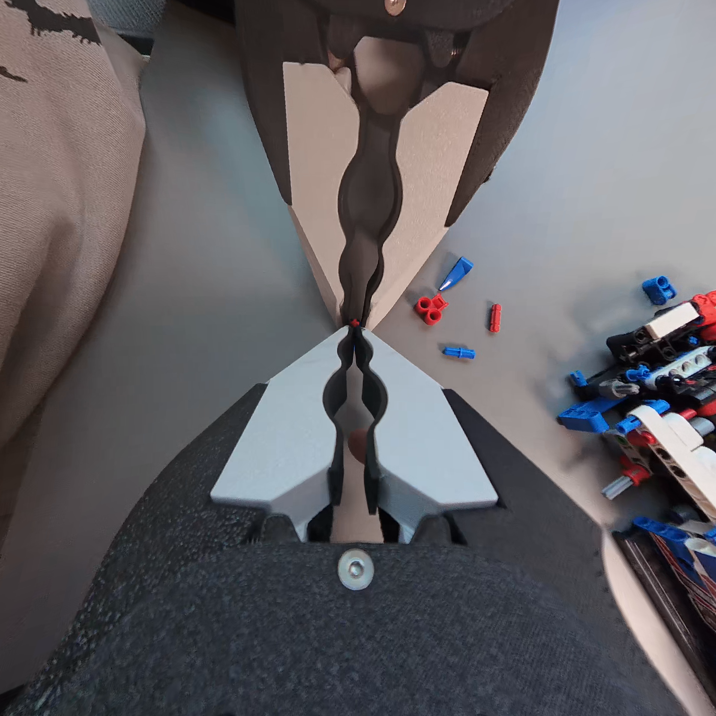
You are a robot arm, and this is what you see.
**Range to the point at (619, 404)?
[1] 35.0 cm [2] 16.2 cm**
[2]

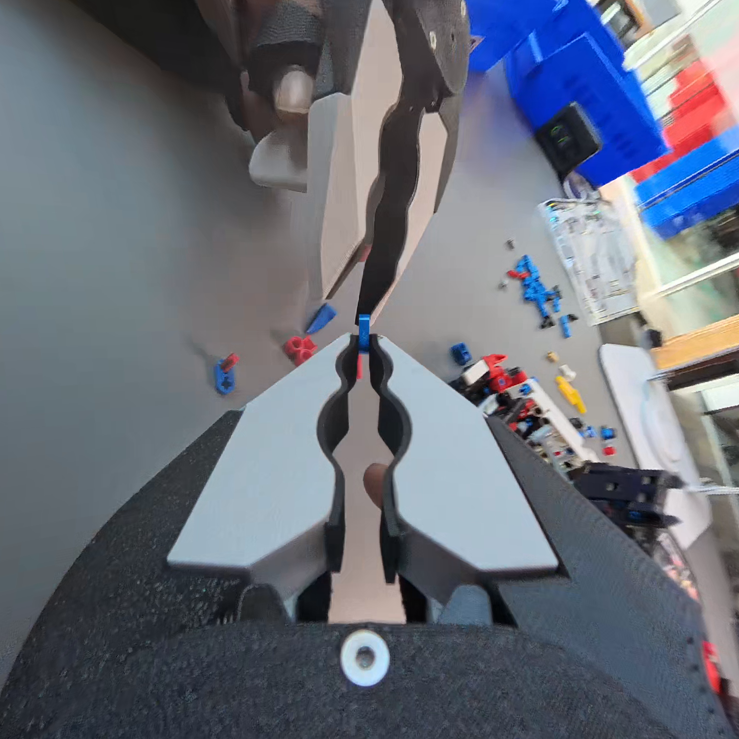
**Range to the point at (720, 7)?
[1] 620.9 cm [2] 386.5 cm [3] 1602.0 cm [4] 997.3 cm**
[2]

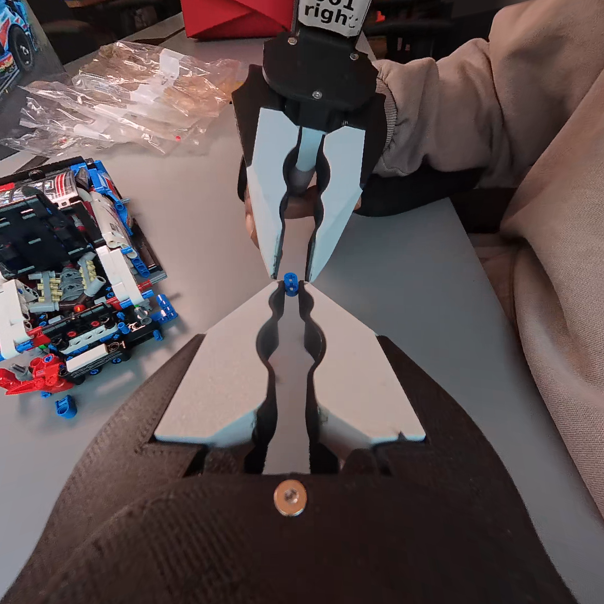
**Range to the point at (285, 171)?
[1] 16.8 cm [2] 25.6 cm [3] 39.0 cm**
[1]

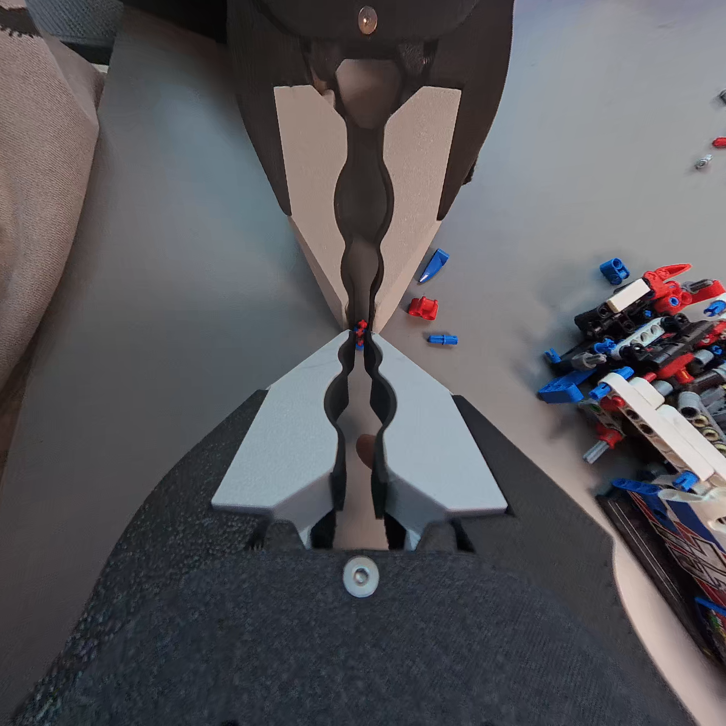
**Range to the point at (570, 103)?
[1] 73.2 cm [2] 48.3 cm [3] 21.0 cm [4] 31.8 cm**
[3]

